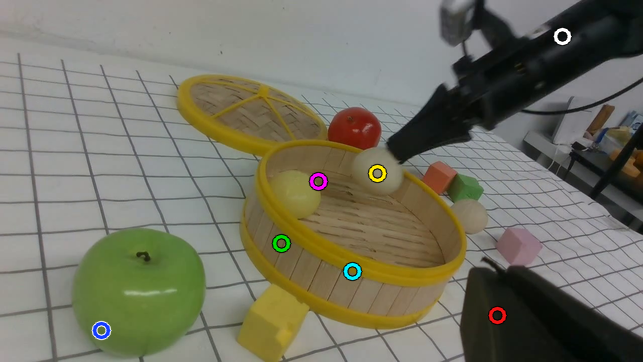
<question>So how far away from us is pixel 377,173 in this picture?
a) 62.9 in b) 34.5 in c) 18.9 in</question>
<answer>c)</answer>
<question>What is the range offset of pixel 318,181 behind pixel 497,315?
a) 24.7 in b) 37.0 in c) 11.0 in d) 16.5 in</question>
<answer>d)</answer>
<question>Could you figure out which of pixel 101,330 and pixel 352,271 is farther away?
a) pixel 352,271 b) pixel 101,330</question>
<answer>a)</answer>
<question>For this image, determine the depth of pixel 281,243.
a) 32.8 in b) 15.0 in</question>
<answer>b)</answer>
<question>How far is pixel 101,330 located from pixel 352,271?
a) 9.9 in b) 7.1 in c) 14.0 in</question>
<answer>b)</answer>
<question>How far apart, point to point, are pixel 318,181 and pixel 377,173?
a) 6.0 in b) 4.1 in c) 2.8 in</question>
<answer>c)</answer>
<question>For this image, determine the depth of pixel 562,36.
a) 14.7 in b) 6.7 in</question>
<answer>a)</answer>
